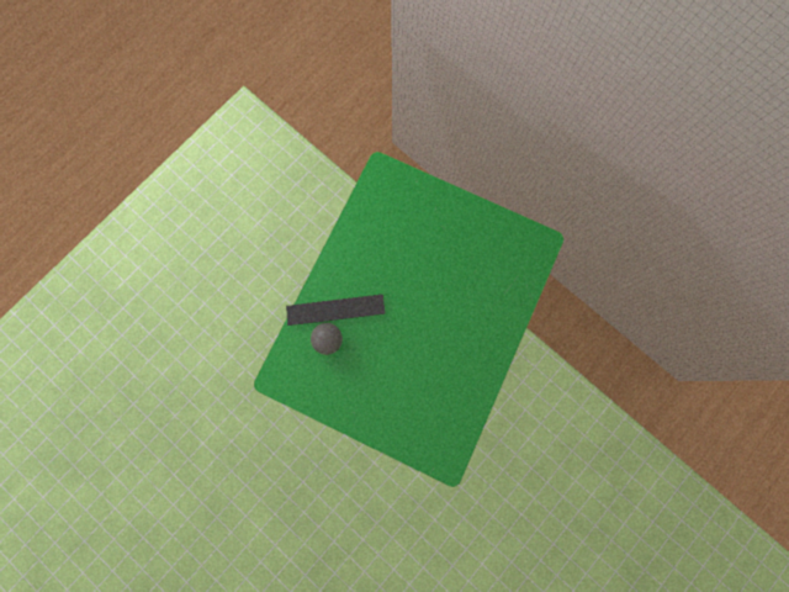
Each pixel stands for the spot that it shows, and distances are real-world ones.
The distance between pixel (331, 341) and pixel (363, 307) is 7.2 cm.
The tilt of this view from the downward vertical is 10 degrees.
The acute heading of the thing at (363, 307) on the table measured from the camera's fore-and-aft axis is 82 degrees.
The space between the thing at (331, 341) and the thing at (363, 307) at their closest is 1.0 cm.
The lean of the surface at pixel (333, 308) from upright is 90 degrees.
